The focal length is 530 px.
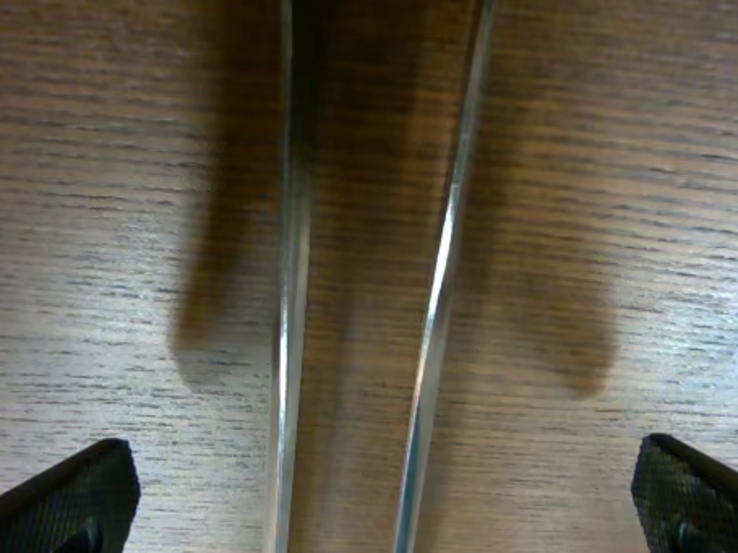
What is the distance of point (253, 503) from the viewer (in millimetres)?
128

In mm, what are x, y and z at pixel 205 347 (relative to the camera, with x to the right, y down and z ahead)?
(-31, 14, 102)

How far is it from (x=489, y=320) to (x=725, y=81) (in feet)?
0.16

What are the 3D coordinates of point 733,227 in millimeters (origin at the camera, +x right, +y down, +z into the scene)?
(58, -8, 81)

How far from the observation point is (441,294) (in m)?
0.09

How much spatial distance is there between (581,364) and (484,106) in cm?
5.3

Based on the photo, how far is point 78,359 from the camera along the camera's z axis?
106 mm

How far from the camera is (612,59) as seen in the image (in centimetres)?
6.9

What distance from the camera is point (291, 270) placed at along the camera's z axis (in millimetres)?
91

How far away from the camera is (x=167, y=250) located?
91 millimetres

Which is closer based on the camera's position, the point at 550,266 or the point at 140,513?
the point at 550,266

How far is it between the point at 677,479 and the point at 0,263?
119mm

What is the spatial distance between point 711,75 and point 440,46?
0.121ft

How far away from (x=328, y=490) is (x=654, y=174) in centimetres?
9.5

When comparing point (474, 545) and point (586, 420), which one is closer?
point (586, 420)

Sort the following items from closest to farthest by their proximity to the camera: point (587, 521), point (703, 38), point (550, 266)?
point (703, 38) → point (550, 266) → point (587, 521)

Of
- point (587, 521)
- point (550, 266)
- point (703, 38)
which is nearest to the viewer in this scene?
point (703, 38)

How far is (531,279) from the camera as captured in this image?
3.48 inches

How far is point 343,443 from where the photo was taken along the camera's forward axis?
114 mm

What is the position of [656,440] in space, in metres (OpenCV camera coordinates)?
(0.049, 0.028, 0.088)

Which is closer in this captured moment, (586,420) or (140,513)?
(586,420)

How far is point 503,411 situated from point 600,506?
0.04 meters

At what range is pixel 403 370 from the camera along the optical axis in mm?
101
